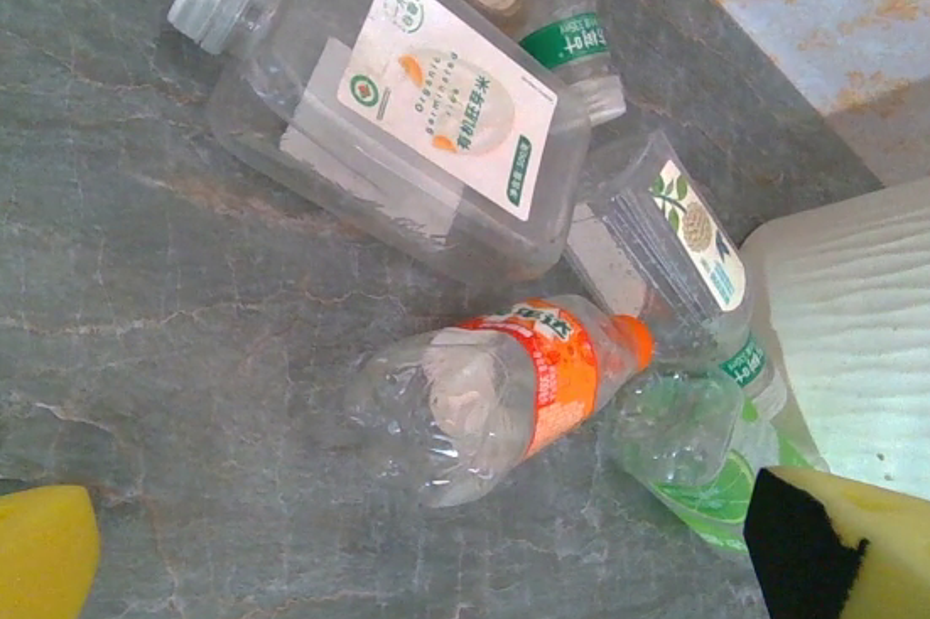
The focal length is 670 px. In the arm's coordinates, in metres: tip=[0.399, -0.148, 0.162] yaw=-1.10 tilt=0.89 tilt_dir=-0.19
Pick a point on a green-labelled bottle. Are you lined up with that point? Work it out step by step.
Green-labelled bottle: pixel (704, 466)
Going straight down, the gripper lands at: (144, 446)
Error right in the image ≈ 0.220 m
Error up in the image ≈ -0.017 m
Image right, in the arm's axes = (cos(yaw), sin(yaw)) = (cos(-1.10), sin(-1.10)) = (0.454, -0.891)
Image up, in the arm's axes = (-sin(yaw), cos(yaw)) = (0.891, 0.454)
Move = error right × image right + error up × image up = 0.220 × (0.454, -0.891) + (-0.017) × (0.891, 0.454) = (0.085, -0.204) m
New position = tip + move = (0.399, -0.148) + (0.085, -0.204) = (0.484, -0.352) m
Distance to move = √(0.085² + (-0.204)²) = 0.221 m
Lined up (within 0.02 m)? 0.221 ≥ 0.02, so no
